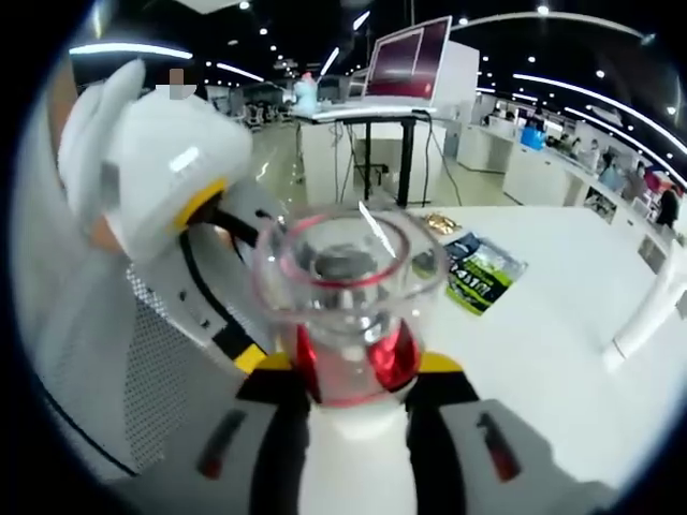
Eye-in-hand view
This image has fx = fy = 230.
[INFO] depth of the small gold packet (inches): 14.7
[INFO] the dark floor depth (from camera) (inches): not in the image
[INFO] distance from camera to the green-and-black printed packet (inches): 10.5
